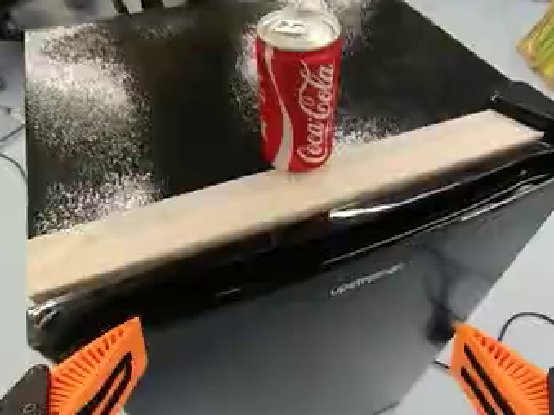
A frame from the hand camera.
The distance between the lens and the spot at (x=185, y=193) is 32.8 cm.
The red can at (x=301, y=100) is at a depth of 27.0 cm.
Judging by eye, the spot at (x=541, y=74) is 192.2 cm from the camera.
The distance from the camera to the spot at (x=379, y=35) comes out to 48.9 cm.
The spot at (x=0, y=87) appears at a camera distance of 189.4 cm.
